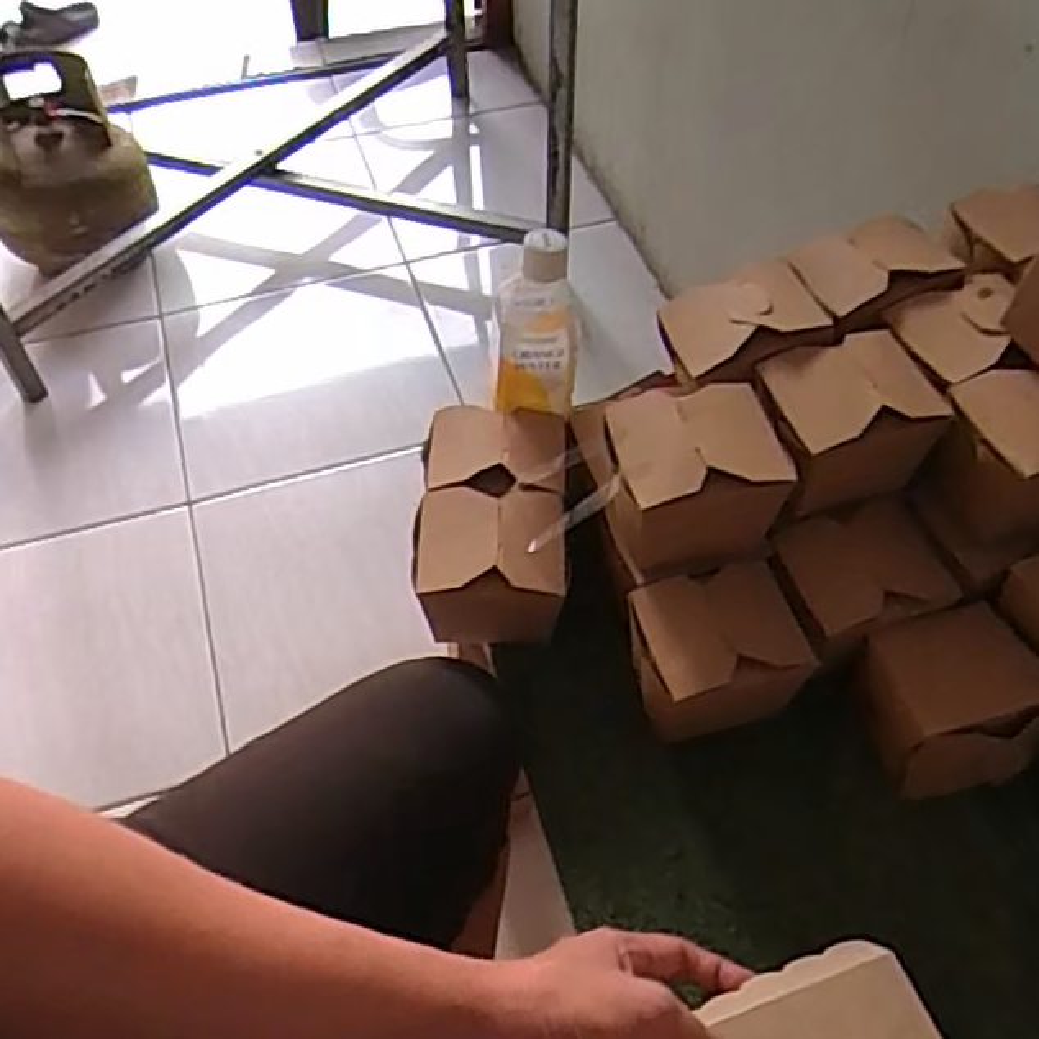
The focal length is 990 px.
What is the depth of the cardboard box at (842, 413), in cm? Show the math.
Endpoints: (780, 436), (942, 394)
Real span ≈ 10.9 cm
Span in pixels = sqrt((942 - 780)^2 + (436 - 394)^2) = 167 px
Depth = focal length * real span / span in pixels = 990 * 10.9 / 167 = 64.6 cm
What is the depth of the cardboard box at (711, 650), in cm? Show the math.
Endpoints: (634, 670), (801, 626)
Real span ≈ 11.0 cm
Span in pixels = sqrt((801 - 634)^2 + (670 - 626)^2) = 173 px
Depth = focal length * real span / span in pixels = 990 * 11.0 / 173 = 62.9 cm
